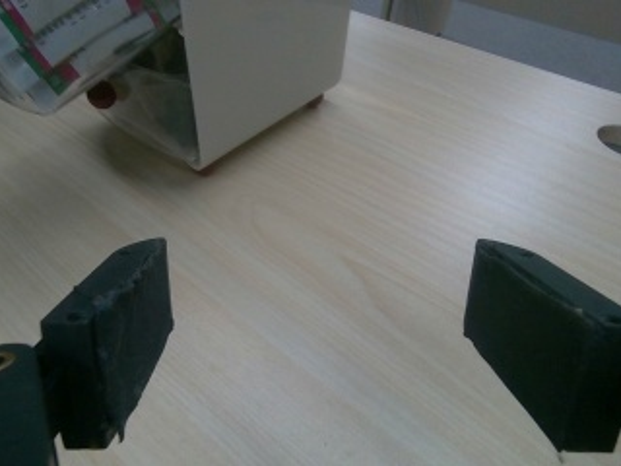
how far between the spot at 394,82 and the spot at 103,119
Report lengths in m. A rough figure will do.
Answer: 0.26
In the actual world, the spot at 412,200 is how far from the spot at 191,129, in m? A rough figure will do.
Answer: 0.15
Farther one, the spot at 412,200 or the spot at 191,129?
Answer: spot at 412,200
